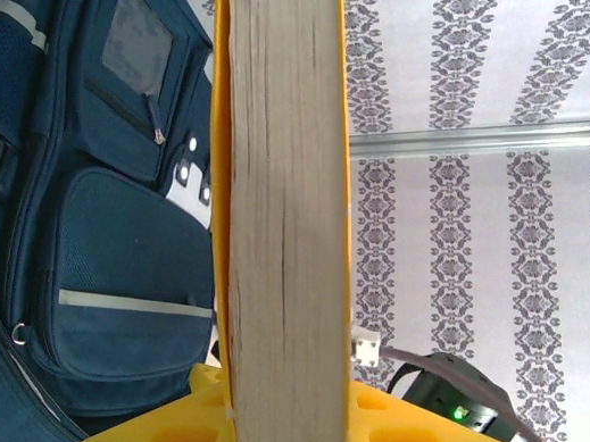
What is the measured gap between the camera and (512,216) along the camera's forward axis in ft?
2.598

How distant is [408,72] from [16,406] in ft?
2.033

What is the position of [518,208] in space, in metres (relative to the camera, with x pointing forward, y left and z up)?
(0.792, -0.396, 0.022)

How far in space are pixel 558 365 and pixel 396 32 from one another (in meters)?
0.578

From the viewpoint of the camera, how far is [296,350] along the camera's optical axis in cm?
5.5

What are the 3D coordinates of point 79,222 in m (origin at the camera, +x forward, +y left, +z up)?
(0.311, 0.152, -0.001)

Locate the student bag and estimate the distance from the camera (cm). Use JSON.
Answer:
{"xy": [82, 225], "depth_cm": 31.5}

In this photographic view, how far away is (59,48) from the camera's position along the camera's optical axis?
314 millimetres

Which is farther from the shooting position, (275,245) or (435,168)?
(435,168)

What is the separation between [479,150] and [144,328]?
2.255 ft

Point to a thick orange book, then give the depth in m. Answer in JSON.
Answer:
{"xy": [287, 191], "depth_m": 0.056}

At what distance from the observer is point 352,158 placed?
2.945 feet

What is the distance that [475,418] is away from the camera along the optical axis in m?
0.296

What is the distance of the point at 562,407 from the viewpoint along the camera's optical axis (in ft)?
2.294

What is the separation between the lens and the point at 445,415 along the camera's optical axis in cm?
29.8

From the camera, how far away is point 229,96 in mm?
60

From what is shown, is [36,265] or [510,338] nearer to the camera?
[36,265]

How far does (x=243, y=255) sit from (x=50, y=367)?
0.294 meters

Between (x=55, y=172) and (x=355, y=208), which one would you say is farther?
(x=355, y=208)
